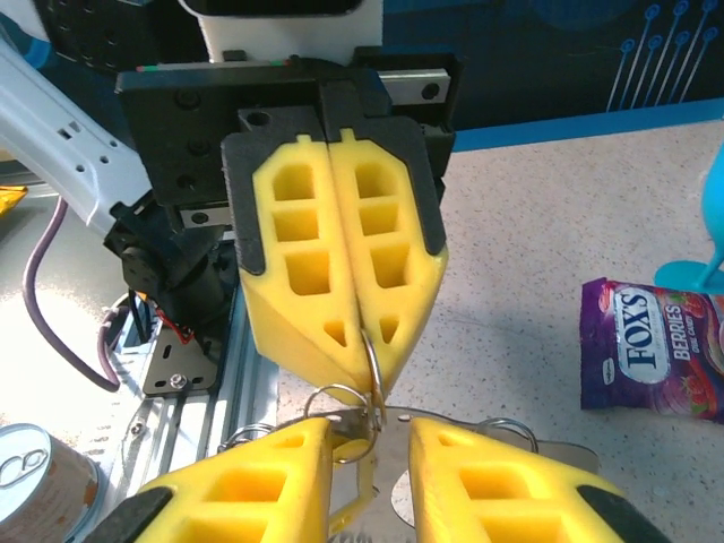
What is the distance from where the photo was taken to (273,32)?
12.9 centimetres

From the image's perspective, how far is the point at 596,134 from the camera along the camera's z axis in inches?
24.77

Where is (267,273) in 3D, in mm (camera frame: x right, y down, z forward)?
(-22, -1, 100)

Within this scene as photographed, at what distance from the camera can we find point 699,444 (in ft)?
1.077

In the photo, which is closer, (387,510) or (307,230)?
(307,230)

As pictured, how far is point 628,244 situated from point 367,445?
18.50 inches

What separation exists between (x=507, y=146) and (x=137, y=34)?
1.778ft

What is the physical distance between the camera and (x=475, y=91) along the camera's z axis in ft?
2.089

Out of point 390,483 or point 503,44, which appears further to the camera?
point 503,44

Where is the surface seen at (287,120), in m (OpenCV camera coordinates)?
(-0.020, -0.041, 0.117)

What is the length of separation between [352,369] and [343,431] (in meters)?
0.017

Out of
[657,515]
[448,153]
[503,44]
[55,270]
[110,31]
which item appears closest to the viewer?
[448,153]

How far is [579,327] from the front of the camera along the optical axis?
16.02 inches

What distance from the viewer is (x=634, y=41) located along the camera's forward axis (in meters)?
0.599

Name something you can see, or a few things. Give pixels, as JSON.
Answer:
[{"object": "keyring", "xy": [376, 371]}]

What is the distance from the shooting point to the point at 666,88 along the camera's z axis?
65.3 centimetres

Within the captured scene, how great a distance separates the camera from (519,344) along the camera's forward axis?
402 millimetres

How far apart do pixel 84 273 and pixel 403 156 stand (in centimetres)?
54.4
